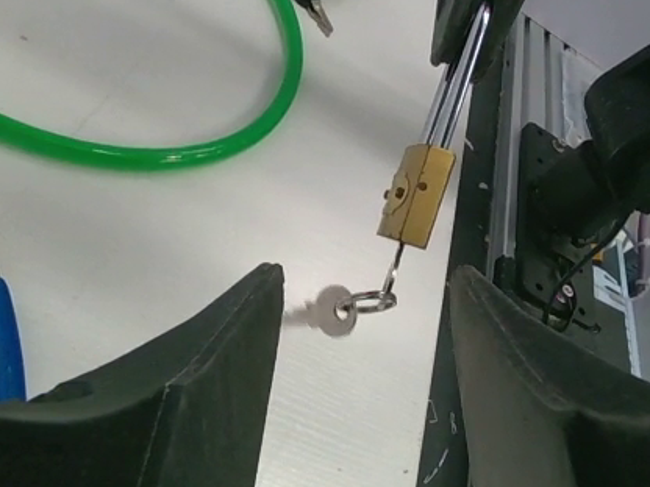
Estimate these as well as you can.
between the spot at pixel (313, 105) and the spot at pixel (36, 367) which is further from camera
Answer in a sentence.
Between the spot at pixel (313, 105) and the spot at pixel (36, 367), the greater distance from the camera belongs to the spot at pixel (313, 105).

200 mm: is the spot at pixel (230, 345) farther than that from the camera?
No.

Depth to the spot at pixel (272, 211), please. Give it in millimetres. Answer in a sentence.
From the viewpoint of this photo, the spot at pixel (272, 211) is 369 mm away.

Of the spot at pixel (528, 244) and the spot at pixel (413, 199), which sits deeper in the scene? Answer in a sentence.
Checking the spot at pixel (528, 244) against the spot at pixel (413, 199), the farther from the camera turns out to be the spot at pixel (528, 244).

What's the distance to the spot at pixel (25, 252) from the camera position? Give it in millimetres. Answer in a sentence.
In this image, the depth of the spot at pixel (25, 252) is roughly 291 mm.

